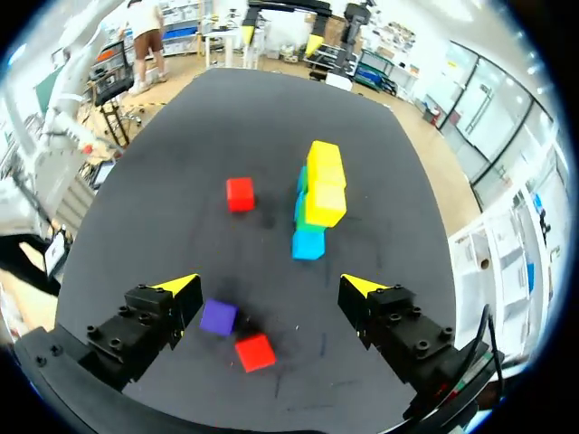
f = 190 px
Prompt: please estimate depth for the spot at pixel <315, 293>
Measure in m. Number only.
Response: 0.207

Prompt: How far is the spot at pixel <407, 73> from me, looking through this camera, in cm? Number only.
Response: 279.7

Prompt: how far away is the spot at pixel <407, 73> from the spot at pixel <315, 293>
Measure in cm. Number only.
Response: 517.0

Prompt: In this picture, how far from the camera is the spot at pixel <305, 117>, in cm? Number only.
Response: 39.3

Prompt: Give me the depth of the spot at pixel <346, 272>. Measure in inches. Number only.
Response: 8.9

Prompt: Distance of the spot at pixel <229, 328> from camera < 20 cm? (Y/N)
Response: Y

